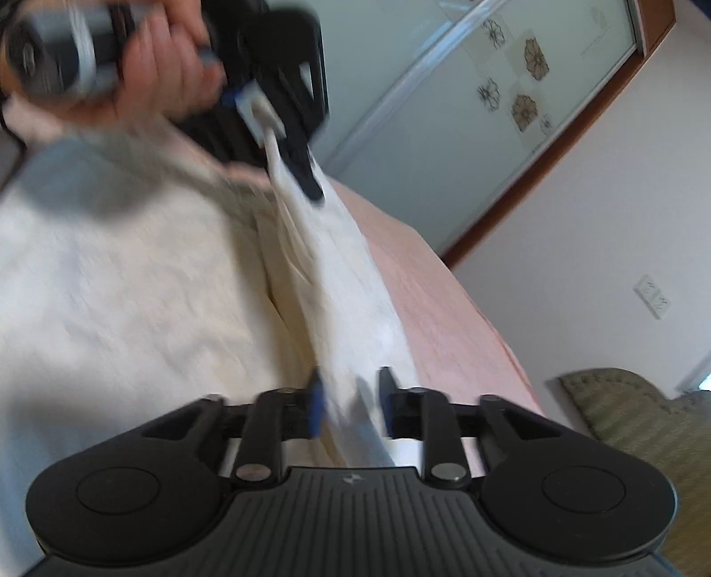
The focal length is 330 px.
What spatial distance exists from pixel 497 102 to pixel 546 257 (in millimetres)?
708

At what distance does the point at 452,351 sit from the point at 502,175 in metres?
1.255

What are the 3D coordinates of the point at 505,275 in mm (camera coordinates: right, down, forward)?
(705, -105, 1426)

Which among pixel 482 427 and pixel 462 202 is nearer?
pixel 482 427

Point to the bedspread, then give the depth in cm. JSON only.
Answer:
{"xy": [445, 320], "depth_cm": 45.9}

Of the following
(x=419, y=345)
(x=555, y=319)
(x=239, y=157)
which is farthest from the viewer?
(x=555, y=319)

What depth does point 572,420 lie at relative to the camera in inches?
42.35

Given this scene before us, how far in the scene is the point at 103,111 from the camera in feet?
0.410

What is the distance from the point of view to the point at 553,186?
4.309ft

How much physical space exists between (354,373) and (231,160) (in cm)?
17.1

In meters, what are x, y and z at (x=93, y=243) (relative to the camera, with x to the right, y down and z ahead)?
(-0.146, -0.031, 0.144)

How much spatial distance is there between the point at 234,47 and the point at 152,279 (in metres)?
0.147

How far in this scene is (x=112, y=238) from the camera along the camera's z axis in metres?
0.156

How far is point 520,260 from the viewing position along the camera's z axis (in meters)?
1.390

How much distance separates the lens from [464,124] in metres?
1.041

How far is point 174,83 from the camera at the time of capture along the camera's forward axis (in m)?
0.136

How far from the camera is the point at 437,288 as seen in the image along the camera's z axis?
0.529 m

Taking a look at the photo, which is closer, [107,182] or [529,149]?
[107,182]
